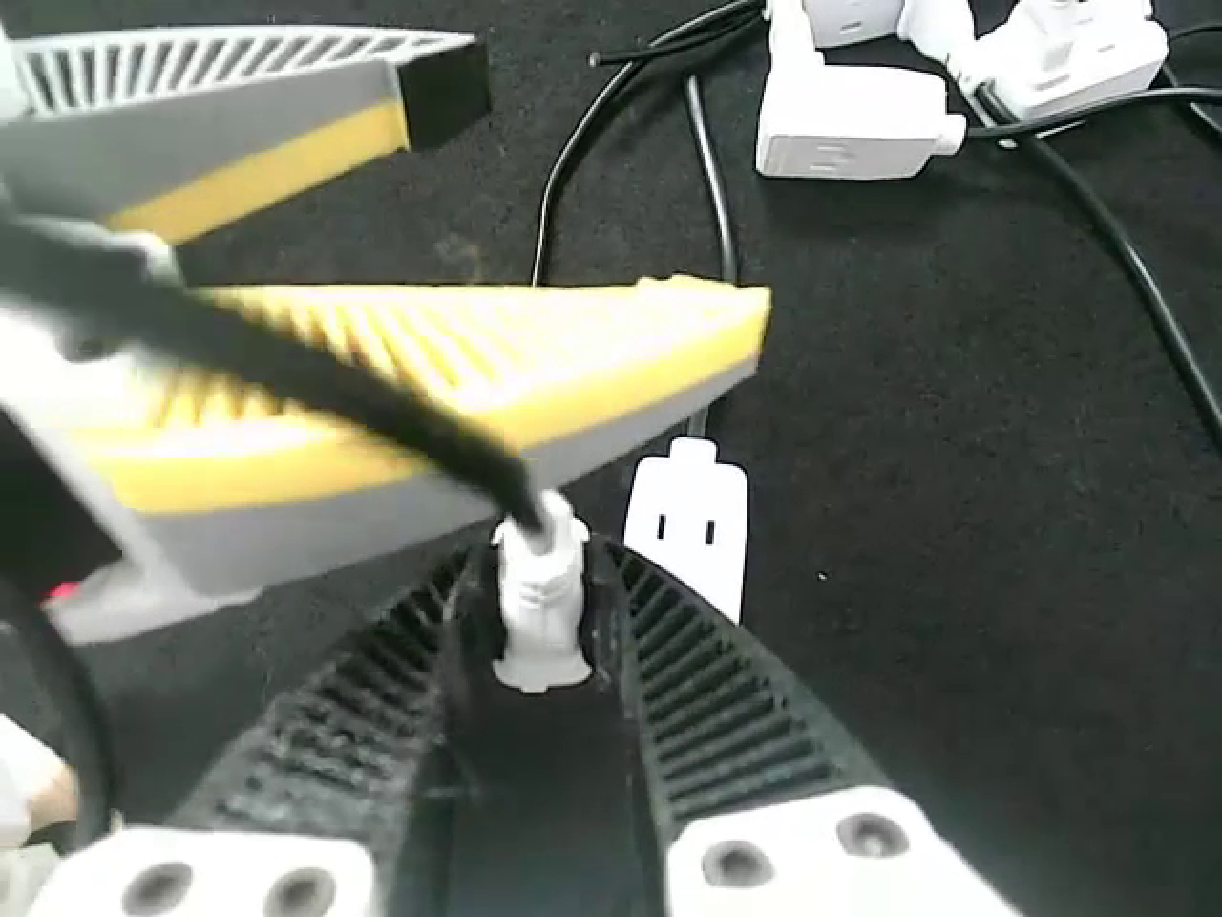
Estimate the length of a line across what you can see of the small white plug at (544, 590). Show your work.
Physical size ≈ 1.2 cm
Edge pixels: (500, 591), (584, 590)
Size in the image = √((584 - 500)² + (591 - 590)²) = 84 px
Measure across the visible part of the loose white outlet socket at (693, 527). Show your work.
Physical size ≈ 3.0 cm
Edge pixels: (625, 522), (746, 532)
Size in the image = √((746 - 625)² + (532 - 522)²) = 121 px
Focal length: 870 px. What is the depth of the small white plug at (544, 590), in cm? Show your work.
Distance from the camera = focal length · physical size / size in the image = 870 · 1.2 / 84 = 12.4 cm
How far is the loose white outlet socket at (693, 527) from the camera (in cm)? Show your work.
Distance from the camera = focal length · physical size / size in the image = 870 · 3.0 / 121 = 21.6 cm
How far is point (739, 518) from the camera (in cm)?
21.7
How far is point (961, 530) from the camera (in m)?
0.225
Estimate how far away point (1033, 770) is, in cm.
20.5
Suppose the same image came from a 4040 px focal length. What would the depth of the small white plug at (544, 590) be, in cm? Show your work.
Distance from the camera = focal length · physical size / size in the image = 4040 · 1.2 / 84 = 57.7 cm
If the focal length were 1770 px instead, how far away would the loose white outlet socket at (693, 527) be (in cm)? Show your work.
Distance from the camera = focal length · physical size / size in the image = 1770 · 3.0 / 121 = 43.9 cm
